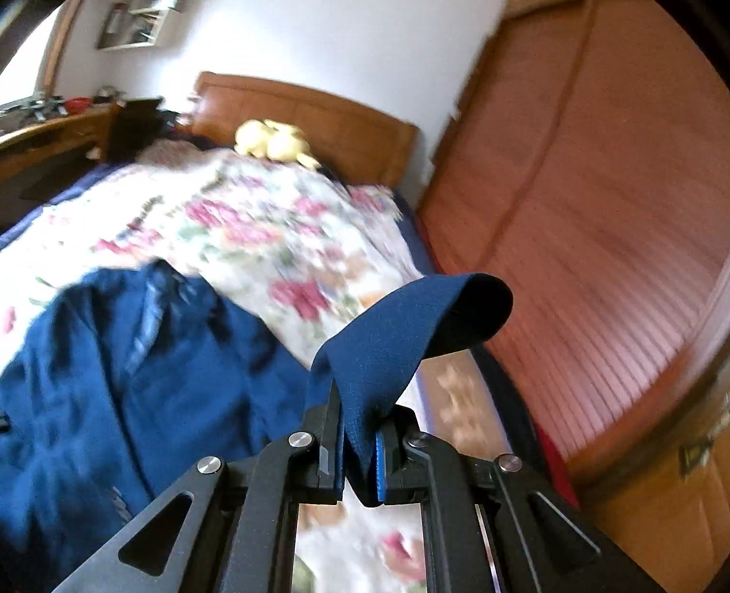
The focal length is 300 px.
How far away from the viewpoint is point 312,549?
0.784 ft

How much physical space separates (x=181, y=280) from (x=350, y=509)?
45.6 centimetres

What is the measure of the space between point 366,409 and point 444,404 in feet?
1.420

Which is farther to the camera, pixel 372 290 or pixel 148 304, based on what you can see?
pixel 372 290

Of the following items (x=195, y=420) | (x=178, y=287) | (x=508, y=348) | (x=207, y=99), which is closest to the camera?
(x=195, y=420)

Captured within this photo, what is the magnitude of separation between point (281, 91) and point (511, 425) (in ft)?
5.716

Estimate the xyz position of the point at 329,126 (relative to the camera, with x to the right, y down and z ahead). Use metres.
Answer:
(-0.191, -0.939, 1.473)

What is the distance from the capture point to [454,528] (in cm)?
4.3

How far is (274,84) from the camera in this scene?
4.235 feet

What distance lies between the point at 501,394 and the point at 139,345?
25.41 inches

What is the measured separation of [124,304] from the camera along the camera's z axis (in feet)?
1.367

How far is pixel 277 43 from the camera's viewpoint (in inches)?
47.26

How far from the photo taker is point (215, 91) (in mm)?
1212

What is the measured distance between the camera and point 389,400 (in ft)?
0.275

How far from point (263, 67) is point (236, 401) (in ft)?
5.643

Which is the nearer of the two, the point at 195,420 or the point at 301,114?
the point at 195,420

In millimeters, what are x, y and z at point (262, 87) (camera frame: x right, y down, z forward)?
(-549, -1132, 1280)

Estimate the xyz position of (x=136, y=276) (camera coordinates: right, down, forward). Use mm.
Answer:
(-434, -39, 455)

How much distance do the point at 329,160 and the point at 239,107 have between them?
0.601 meters

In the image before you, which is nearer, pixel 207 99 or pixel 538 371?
pixel 538 371

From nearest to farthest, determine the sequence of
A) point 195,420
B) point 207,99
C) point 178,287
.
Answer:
point 195,420 → point 178,287 → point 207,99

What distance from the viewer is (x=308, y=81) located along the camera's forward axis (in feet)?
4.473

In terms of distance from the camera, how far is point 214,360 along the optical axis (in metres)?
0.404
